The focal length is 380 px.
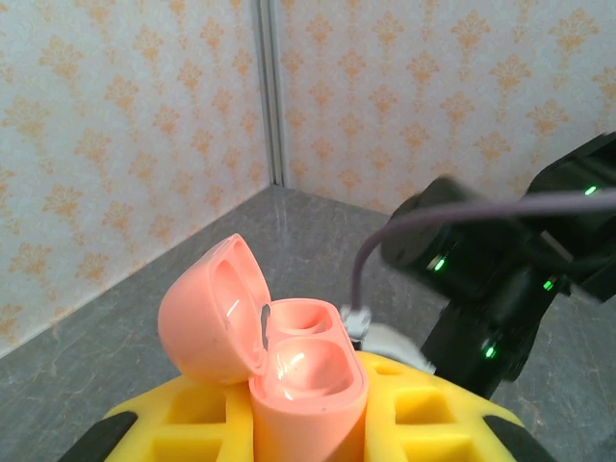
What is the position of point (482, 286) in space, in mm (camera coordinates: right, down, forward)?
(112, 34, 236)

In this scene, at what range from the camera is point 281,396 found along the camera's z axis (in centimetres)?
6.2

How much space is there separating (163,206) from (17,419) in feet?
1.28

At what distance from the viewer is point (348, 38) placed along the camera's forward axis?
715 mm

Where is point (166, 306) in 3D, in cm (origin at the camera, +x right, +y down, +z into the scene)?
(-2.2, 1.2, 6.1)

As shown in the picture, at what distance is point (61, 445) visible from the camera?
16.24 inches

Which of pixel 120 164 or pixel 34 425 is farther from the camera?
pixel 120 164

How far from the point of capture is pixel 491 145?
26.24 inches

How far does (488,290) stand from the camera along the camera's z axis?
0.24m

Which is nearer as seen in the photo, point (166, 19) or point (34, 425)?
point (34, 425)

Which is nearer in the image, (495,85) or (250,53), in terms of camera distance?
(495,85)

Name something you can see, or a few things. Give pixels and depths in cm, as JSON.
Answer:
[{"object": "pink charging case", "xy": [294, 370], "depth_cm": 7.0}]

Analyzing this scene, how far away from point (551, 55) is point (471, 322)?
0.51 m

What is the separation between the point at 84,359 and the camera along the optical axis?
51.0cm

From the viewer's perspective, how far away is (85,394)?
46.5 centimetres

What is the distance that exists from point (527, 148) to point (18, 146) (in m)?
0.77

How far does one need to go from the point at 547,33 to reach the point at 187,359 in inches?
27.27

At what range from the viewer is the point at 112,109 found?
586 mm
